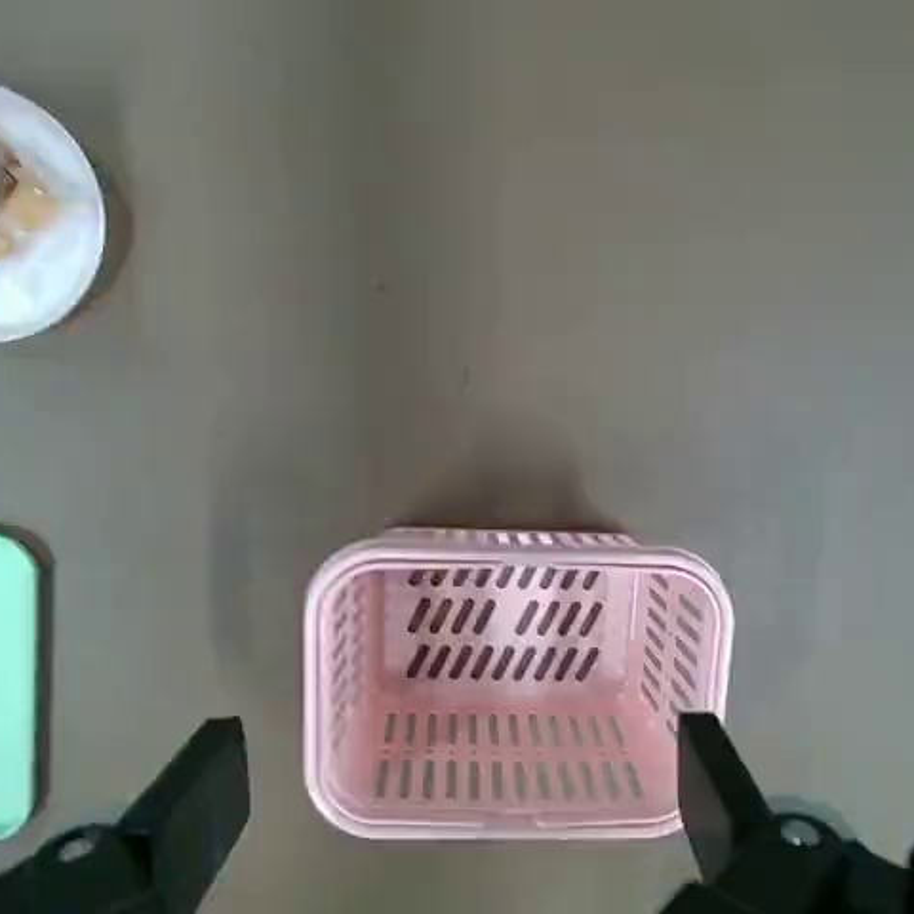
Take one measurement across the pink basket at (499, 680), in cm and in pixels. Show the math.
Real span ~ 27.7 cm
Edge pixels: (305, 684), (726, 684)
Span in the image = 726 - 305 = 421 px
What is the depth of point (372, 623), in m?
0.607
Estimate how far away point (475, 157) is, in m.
0.569
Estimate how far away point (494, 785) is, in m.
0.530
